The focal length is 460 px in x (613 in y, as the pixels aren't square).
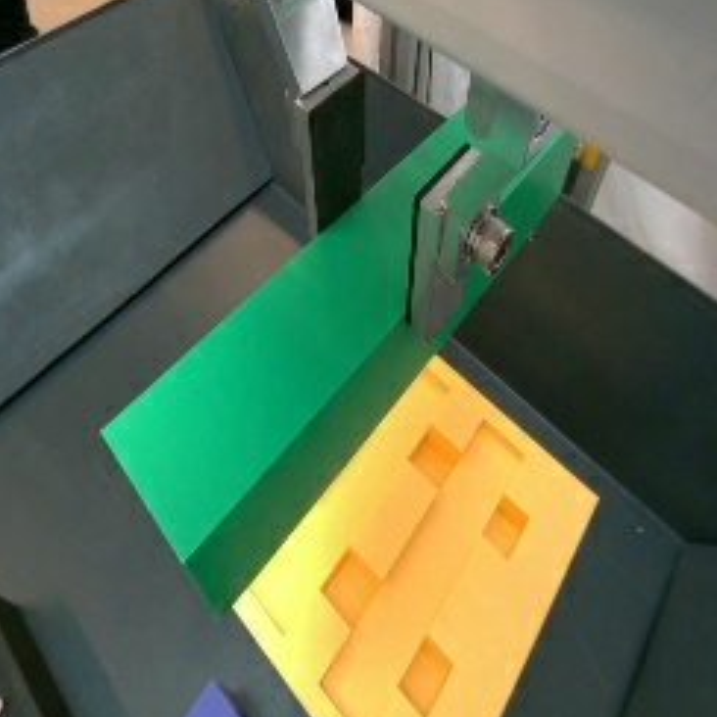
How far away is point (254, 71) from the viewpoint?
1.762 feet

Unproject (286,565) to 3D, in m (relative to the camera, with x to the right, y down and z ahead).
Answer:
(-0.054, 0.116, 0.342)

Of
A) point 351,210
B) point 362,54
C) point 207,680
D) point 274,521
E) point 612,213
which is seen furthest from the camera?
point 362,54

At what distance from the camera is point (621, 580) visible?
38.4 cm

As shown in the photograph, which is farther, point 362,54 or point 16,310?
point 362,54

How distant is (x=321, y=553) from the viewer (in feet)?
1.136

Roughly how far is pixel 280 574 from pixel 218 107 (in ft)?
1.397

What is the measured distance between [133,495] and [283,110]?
1.143 ft

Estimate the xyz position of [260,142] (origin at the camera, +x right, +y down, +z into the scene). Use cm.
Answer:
(-12.6, -20.7, 58.3)

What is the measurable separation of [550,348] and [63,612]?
0.447m

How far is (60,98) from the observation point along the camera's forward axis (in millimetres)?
466

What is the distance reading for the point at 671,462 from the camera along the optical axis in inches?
14.94

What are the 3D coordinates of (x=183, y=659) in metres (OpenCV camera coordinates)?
(-0.136, 0.175, 0.352)

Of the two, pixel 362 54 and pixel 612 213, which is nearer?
pixel 612 213

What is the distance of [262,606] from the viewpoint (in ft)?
1.081

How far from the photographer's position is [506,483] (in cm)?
37.5

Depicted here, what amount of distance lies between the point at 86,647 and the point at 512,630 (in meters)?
0.323

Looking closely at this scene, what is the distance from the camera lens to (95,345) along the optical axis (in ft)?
1.568

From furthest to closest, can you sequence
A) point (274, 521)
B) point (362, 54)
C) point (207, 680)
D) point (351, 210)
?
1. point (362, 54)
2. point (207, 680)
3. point (351, 210)
4. point (274, 521)

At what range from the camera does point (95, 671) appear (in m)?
0.347

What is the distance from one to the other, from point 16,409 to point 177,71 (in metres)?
0.326

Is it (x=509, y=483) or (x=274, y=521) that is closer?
(x=274, y=521)
